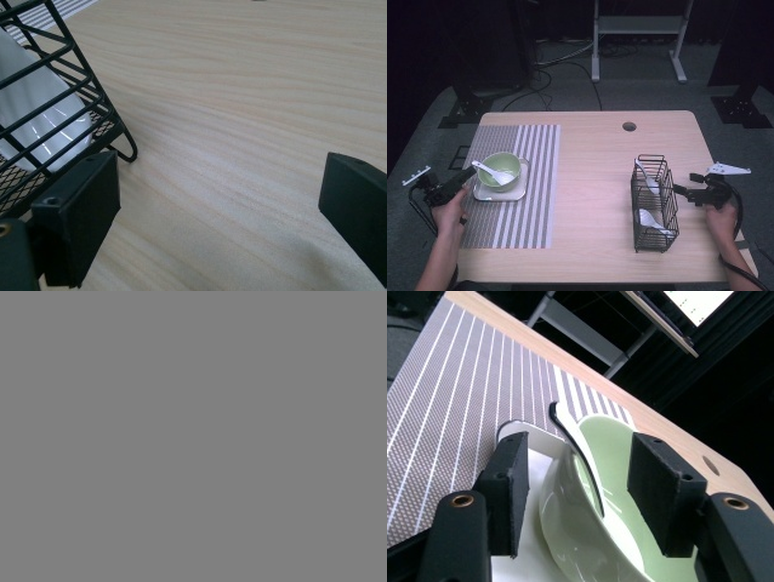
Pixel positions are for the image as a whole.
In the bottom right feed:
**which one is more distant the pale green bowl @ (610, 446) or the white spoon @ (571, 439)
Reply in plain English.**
That would be the pale green bowl.

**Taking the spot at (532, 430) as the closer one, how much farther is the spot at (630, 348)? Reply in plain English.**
Roughly 186 cm.

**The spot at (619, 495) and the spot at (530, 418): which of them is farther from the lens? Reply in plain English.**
The spot at (530, 418) is farther.

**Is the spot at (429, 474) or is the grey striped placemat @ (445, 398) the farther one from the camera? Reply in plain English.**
It's the grey striped placemat @ (445, 398).

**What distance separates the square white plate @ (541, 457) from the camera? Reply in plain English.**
I'd say 23 cm.

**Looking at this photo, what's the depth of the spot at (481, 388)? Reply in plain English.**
Depth: 23 cm.

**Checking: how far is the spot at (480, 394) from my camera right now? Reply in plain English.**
Estimated at 23 cm.

